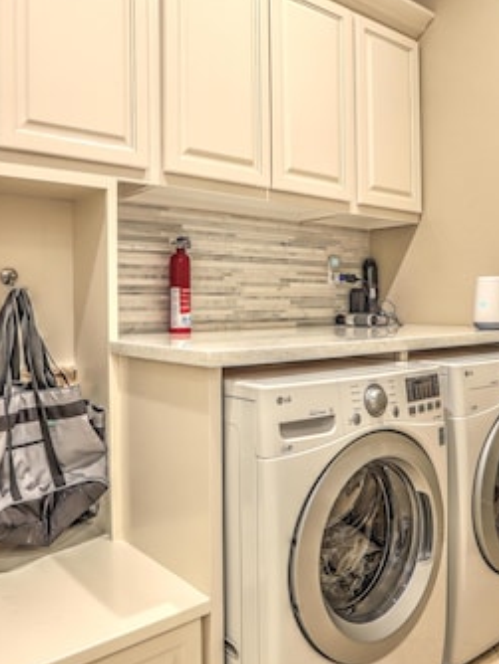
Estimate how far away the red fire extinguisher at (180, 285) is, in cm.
204.1
